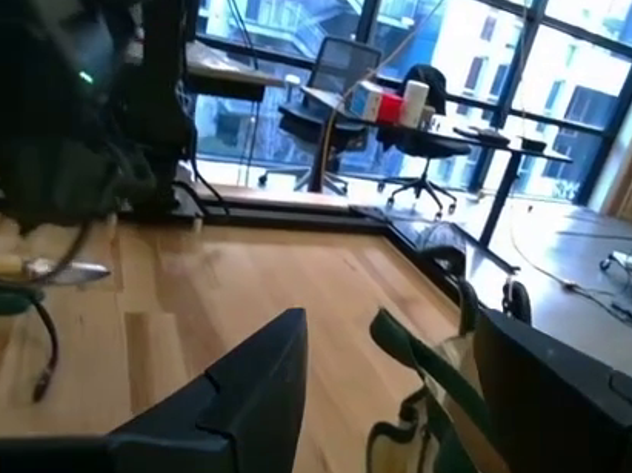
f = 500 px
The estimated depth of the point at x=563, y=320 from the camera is 2.6 metres.
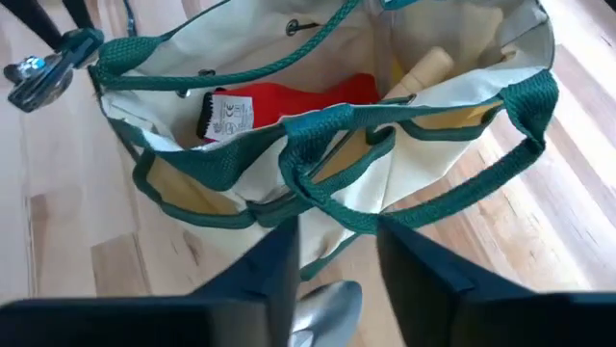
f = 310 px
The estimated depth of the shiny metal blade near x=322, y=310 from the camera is 0.2 metres.
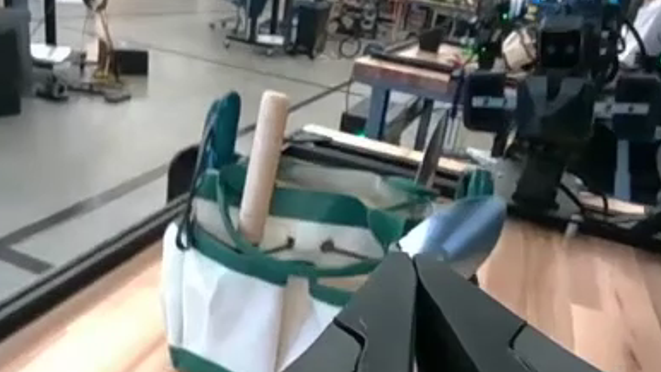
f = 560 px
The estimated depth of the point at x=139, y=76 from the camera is 4.6 metres.
